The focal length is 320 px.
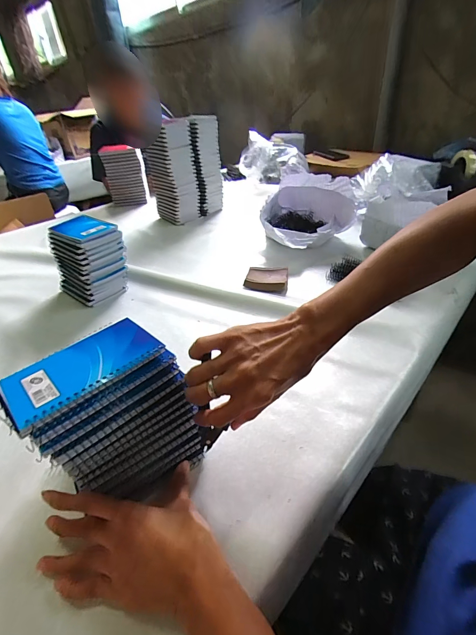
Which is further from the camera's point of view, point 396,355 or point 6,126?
point 6,126

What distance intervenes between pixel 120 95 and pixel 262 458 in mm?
1675

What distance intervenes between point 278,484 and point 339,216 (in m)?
0.729

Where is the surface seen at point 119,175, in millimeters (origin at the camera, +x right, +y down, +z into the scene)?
(-471, -563, 1262)

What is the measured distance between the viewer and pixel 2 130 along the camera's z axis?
6.023ft

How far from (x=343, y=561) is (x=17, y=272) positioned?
94.2cm

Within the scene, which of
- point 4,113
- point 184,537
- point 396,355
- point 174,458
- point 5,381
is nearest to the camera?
point 184,537

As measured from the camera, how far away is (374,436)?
15.31 inches

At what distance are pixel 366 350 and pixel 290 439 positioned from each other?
194 mm

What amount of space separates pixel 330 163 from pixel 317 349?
1.369 metres

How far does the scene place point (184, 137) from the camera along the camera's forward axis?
967 mm

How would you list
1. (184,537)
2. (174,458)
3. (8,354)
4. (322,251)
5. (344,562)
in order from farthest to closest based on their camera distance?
(322,251) > (8,354) > (344,562) > (174,458) > (184,537)

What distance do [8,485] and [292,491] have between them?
31.8 cm

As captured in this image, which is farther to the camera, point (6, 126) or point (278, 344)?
point (6, 126)

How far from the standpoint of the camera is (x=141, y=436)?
316 mm

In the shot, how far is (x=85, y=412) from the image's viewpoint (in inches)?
10.58

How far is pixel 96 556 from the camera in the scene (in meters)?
0.278

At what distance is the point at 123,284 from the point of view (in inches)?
28.40

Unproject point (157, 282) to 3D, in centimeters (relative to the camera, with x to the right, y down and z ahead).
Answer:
(-18.5, -8.1, 73.3)

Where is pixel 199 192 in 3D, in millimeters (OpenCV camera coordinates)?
(-132, -426, 1081)

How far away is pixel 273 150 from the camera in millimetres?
1362

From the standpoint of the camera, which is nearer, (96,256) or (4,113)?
(96,256)

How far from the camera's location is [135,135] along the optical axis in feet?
5.332
